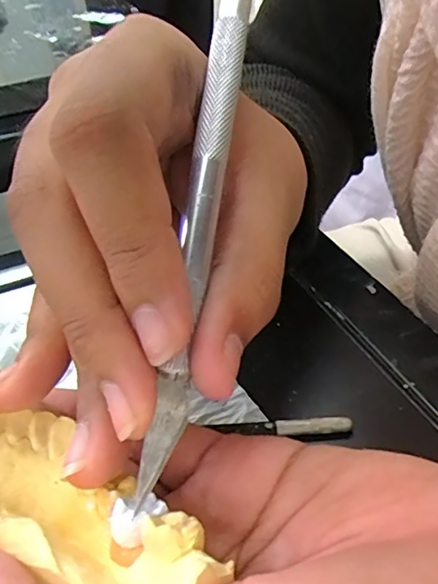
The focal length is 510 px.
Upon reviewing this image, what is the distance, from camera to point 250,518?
0.356 ft

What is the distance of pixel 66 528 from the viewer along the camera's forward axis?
3.98 inches

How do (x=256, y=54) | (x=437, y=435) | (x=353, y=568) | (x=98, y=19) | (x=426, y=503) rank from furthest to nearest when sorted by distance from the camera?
(x=98, y=19), (x=256, y=54), (x=437, y=435), (x=426, y=503), (x=353, y=568)

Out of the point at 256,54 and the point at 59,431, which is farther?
the point at 256,54

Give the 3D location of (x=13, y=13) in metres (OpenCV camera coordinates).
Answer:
(-0.192, -0.261, 0.486)

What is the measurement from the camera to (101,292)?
96mm

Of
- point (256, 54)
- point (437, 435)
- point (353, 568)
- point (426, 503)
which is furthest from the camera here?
point (256, 54)

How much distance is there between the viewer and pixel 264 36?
301mm

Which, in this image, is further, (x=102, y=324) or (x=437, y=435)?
(x=437, y=435)

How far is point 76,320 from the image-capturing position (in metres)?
0.10

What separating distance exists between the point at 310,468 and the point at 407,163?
0.17 meters

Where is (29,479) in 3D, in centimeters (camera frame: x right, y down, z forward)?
(-3.9, 3.9, 10.6)

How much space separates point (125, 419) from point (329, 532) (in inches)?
1.80

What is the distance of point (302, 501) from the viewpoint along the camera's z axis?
10.7 centimetres

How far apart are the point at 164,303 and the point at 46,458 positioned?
0.05 m

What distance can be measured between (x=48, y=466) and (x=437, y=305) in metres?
0.18

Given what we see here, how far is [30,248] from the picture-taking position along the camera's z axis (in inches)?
3.88

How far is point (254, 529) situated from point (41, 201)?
0.08 m

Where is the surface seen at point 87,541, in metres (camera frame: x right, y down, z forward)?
(-0.025, 0.048, 0.098)

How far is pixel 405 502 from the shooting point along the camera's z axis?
3.89 inches

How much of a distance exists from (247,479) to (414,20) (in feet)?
0.55

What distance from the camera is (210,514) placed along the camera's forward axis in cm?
11.0

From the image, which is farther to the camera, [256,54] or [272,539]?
[256,54]
